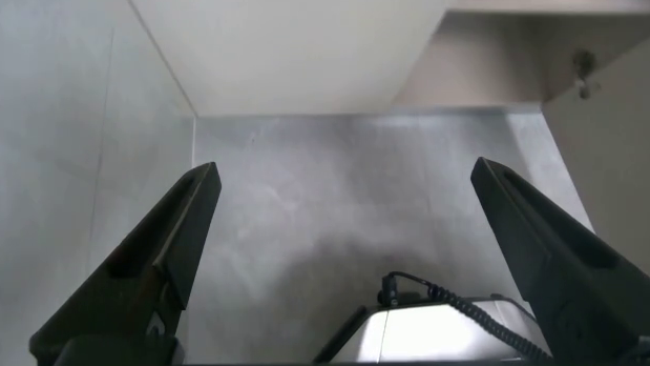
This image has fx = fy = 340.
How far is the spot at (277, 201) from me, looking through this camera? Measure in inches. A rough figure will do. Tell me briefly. Seen from the camera, the spot at (277, 201) lies at a depth of 31 inches.
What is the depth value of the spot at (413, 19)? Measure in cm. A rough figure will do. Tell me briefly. The z-distance from the camera to the spot at (413, 19) is 46 centimetres.
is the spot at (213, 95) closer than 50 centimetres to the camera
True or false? False.
